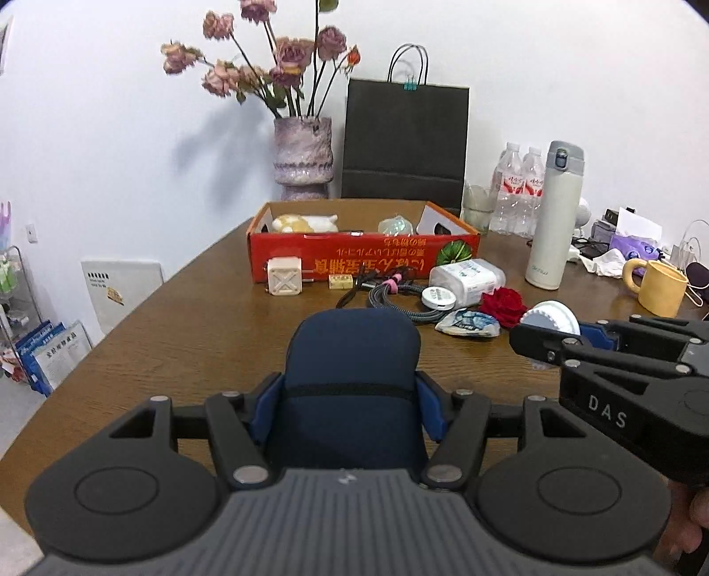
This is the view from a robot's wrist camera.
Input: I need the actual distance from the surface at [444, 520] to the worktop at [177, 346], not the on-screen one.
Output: 328 millimeters
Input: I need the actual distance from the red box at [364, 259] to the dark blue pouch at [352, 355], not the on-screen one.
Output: 311 millimeters
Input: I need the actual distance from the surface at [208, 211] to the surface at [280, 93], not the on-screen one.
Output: 395 millimeters
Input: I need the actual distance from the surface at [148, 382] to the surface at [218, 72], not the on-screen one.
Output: 509 millimeters
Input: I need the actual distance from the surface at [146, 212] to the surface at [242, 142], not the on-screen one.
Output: 377 millimeters
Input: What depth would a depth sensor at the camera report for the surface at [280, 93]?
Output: 563 millimeters
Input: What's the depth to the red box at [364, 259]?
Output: 437 millimeters
